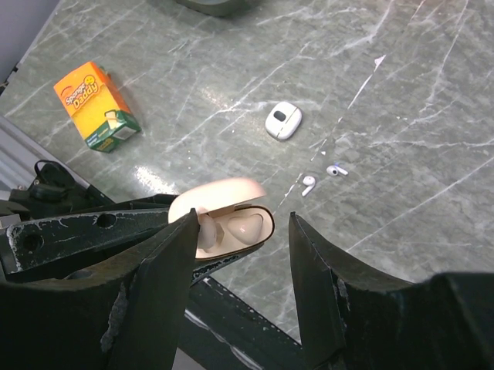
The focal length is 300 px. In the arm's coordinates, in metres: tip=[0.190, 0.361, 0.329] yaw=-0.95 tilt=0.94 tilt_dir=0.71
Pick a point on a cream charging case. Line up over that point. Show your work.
Cream charging case: pixel (220, 200)
Going straight down, the gripper lands at: (245, 219)
Error right in the picture ≈ -0.010 m
Error up in the picture ≈ 0.010 m
Picture right, in the arm's axes = (cos(yaw), sin(yaw)) = (cos(-0.95), sin(-0.95)) = (0.582, -0.813)
Picture up, in the arm's axes = (-sin(yaw), cos(yaw)) = (0.813, 0.582)
Move = error right * picture right + error up * picture up = -0.010 * (0.582, -0.813) + 0.010 * (0.813, 0.582) = (0.002, 0.014) m
Goal = tip + move = (0.190, 0.361) + (0.002, 0.014) = (0.192, 0.375) m
Length of the move = sqrt(0.002^2 + 0.014^2) = 0.014 m
Already lined up (within 0.02 m)? 0.014 < 0.02, so yes
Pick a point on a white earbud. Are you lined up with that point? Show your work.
White earbud: pixel (309, 181)
Going straight down, the gripper lands at: (245, 219)
Error right in the picture ≈ 0.048 m
Error up in the picture ≈ 0.037 m
Picture right, in the arm's axes = (cos(yaw), sin(yaw)) = (cos(-0.95), sin(-0.95)) = (0.582, -0.813)
Picture up, in the arm's axes = (-sin(yaw), cos(yaw)) = (0.813, 0.582)
Move = error right * picture right + error up * picture up = 0.048 * (0.582, -0.813) + 0.037 * (0.813, 0.582) = (0.058, -0.017) m
Goal = tip + move = (0.190, 0.361) + (0.058, -0.017) = (0.248, 0.344) m
Length of the move = sqrt(0.058^2 + (-0.017)^2) = 0.060 m
Lined up (within 0.02 m)? 0.060 >= 0.02, so no
